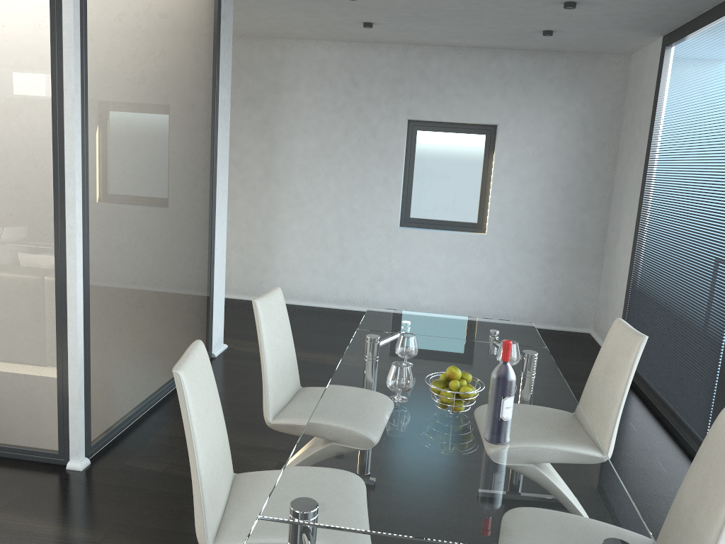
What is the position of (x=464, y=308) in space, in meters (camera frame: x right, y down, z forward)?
(1.05, 0.38, 6.50)

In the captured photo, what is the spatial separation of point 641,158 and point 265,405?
4098 millimetres

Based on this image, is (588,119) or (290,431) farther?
(588,119)

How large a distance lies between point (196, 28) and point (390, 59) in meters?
2.60

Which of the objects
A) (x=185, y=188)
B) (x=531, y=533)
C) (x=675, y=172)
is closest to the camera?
(x=531, y=533)

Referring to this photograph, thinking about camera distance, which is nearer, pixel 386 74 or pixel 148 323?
pixel 148 323

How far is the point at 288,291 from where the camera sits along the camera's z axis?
671 centimetres

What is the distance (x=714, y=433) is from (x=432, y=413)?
0.85 metres

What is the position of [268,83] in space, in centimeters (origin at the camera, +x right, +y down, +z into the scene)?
(-95, -191, 636)

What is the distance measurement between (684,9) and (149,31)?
3.42 meters

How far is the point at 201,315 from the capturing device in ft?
14.9

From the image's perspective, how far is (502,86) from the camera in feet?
19.9

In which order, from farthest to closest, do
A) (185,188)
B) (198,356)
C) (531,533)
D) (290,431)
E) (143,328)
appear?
(185,188) → (143,328) → (290,431) → (198,356) → (531,533)

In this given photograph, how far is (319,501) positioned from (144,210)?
244cm

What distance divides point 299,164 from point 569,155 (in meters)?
2.69

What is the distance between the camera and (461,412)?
219 centimetres

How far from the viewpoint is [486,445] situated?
1944 mm

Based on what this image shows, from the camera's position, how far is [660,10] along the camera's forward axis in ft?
14.0

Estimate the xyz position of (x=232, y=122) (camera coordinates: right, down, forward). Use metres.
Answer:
(-1.34, -1.54, 6.48)

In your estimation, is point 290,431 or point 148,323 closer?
point 290,431

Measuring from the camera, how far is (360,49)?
20.3ft

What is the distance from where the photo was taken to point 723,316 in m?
3.52

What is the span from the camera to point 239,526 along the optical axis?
189 cm
